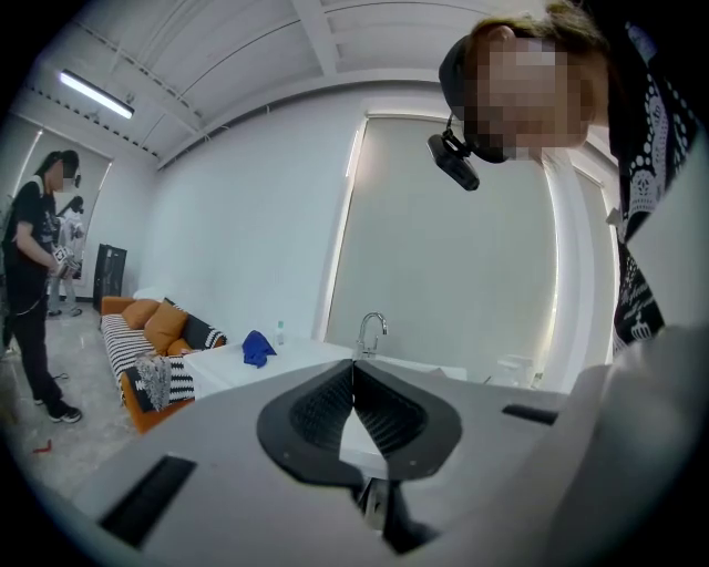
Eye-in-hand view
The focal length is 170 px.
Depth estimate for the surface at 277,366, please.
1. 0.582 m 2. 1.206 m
1
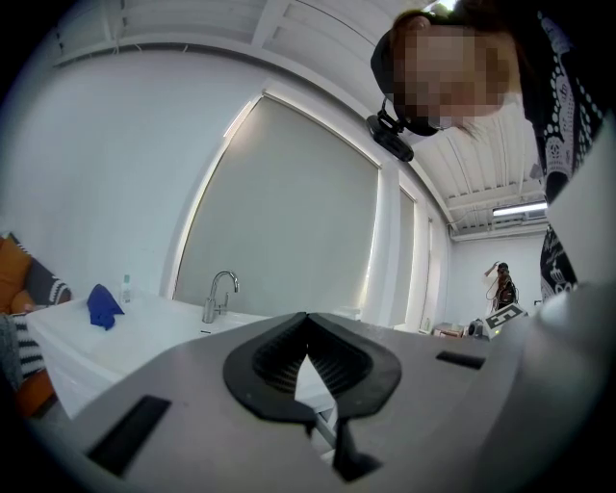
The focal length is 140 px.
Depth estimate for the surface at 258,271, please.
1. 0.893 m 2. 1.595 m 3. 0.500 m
1
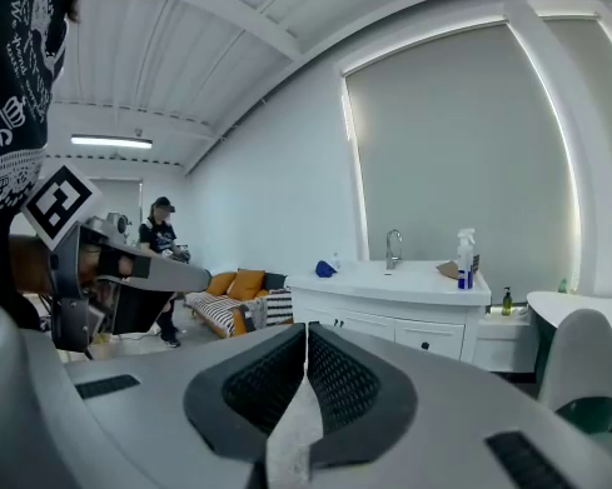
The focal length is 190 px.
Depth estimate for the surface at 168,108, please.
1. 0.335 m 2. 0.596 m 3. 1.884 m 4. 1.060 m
3
